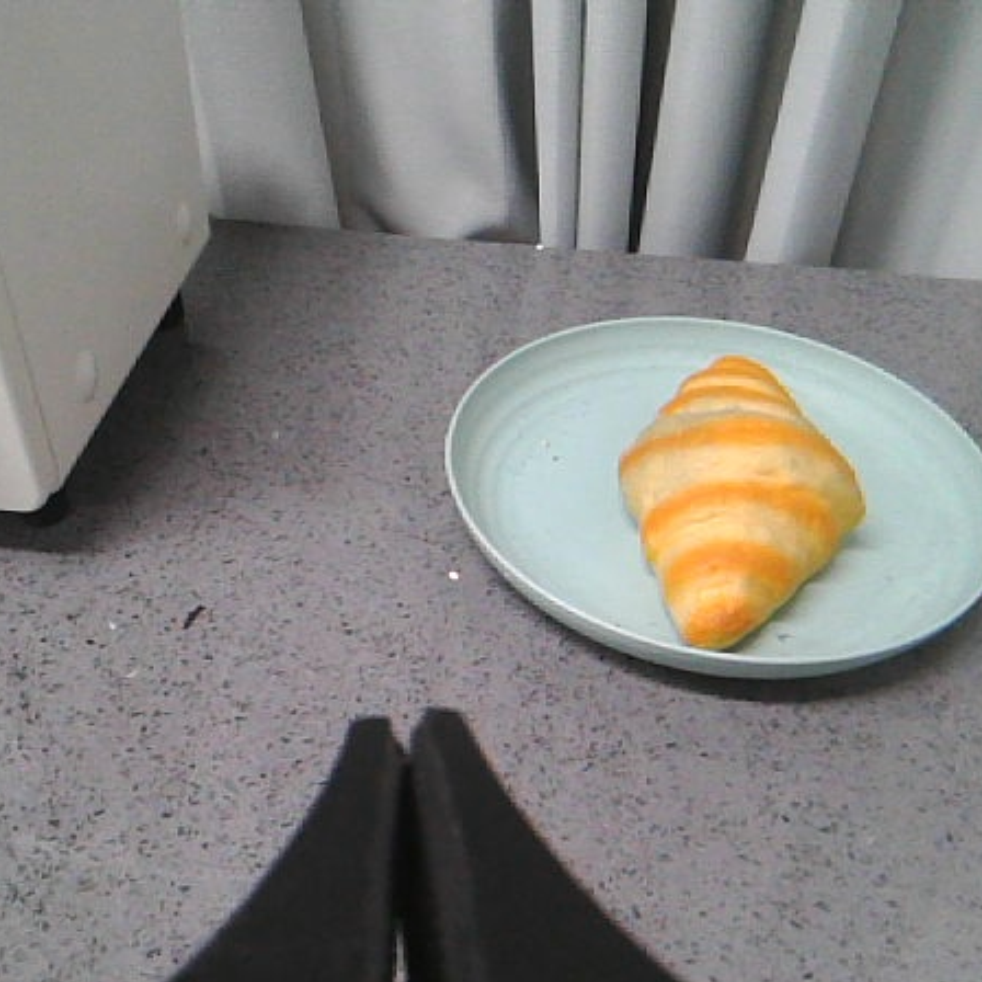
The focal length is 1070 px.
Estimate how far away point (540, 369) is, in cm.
46.3
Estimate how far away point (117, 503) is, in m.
0.423
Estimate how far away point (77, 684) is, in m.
0.353
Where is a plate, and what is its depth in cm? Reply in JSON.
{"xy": [544, 426], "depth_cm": 45.4}
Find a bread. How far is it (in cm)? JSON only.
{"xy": [744, 503], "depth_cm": 36.0}
